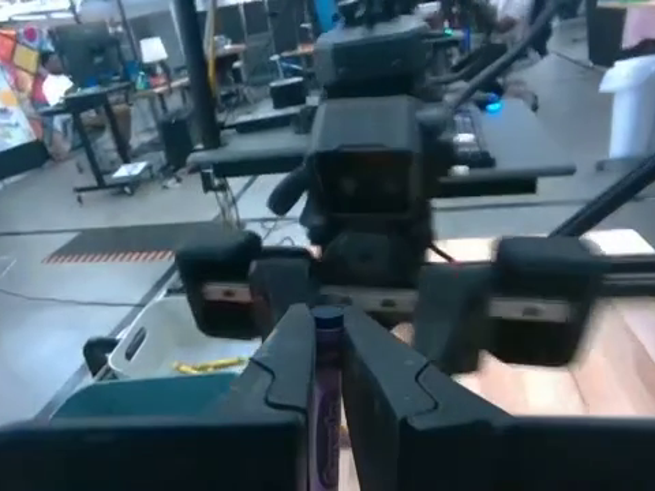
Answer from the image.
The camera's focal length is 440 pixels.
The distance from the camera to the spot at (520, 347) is 0.7ft.
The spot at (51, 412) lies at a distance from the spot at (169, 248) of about 4.5ft.
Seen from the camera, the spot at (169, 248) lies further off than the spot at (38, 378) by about 3.4ft.
